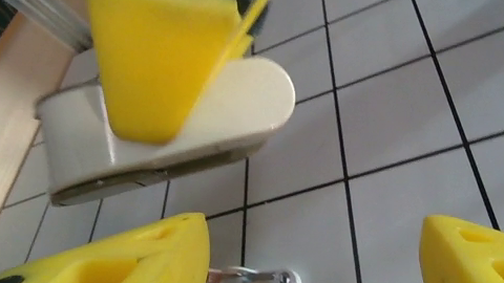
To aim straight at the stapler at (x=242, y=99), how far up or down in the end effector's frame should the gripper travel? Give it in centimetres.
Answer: Offset is 1.9 cm up.
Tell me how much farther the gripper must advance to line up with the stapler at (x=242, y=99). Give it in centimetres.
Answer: About 3.0 cm along the axis.
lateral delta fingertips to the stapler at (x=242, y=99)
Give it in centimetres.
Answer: Best guess: 1.9 cm to the left.
